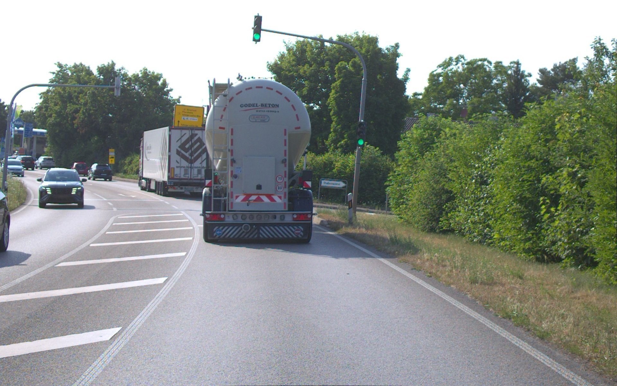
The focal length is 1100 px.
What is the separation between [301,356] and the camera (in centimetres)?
943

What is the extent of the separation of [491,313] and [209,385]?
540 cm

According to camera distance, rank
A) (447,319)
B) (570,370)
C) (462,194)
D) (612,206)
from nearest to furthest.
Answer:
(570,370)
(447,319)
(612,206)
(462,194)

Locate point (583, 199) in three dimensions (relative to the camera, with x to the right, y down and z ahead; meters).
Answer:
(4.73, 0.17, 18.81)

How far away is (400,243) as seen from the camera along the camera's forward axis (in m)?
24.6

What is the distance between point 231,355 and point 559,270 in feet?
32.5

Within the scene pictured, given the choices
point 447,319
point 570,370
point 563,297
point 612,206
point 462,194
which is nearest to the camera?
point 570,370

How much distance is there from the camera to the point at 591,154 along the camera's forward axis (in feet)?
62.8

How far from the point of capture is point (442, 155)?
33.1m

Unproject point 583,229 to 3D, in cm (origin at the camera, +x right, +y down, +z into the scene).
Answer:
(481, 69, 1916)

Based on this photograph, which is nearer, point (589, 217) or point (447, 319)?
point (447, 319)

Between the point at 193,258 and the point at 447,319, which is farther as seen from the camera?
the point at 193,258

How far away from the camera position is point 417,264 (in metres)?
19.5

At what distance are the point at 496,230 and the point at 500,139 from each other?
2.34m

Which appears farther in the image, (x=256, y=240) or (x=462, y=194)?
(x=462, y=194)

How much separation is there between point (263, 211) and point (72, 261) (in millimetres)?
8240

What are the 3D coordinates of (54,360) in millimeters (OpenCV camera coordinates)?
(-2075, 1402, 9073)

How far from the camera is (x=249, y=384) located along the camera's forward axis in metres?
8.16

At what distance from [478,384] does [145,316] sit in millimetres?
4711

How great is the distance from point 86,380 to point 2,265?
10.4 metres

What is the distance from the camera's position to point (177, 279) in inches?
641

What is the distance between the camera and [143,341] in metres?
10.2

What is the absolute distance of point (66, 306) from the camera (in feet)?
42.2
